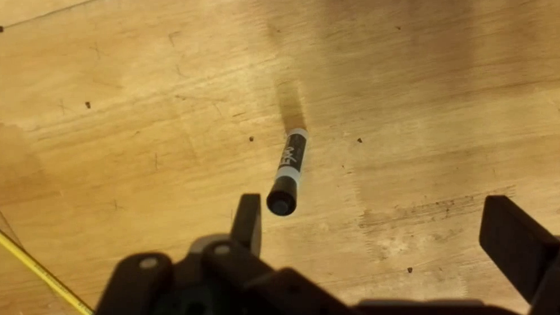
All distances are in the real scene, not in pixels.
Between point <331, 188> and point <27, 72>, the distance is 27.6 cm.
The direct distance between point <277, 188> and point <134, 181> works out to 19.1 cm.
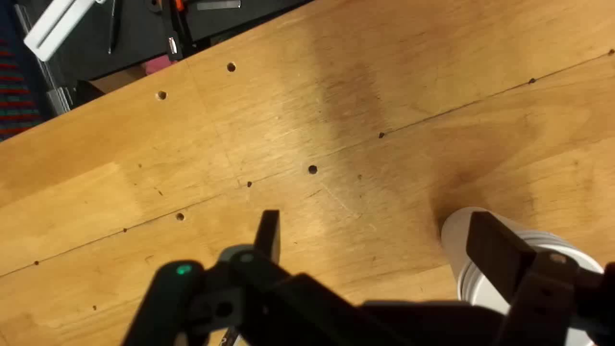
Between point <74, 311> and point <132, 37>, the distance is 36.2 cm.
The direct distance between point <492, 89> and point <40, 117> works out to 131.8 cm.
